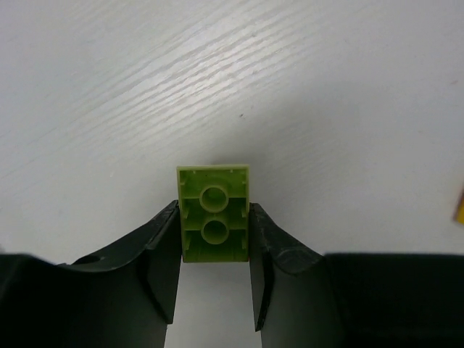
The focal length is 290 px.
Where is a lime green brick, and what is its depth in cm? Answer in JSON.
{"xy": [213, 191], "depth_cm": 13.9}
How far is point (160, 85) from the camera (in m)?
0.173
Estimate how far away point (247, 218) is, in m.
0.135
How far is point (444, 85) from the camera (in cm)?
17.2
